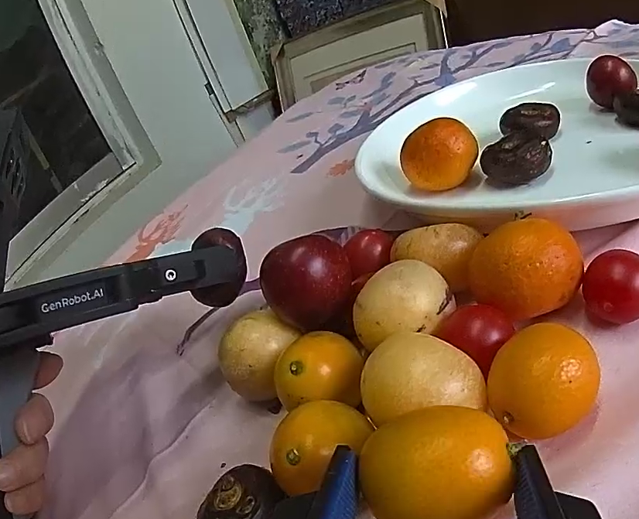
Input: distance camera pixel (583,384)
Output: 4.7 inches
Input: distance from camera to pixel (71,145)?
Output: 56.6 inches
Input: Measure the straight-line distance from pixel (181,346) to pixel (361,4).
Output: 58.3 inches
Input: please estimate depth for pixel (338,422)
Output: 5.6 inches
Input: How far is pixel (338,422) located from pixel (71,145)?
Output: 63.9 inches
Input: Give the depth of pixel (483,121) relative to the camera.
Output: 14.0 inches
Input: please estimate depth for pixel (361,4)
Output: 56.9 inches
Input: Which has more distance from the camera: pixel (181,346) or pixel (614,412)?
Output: pixel (181,346)
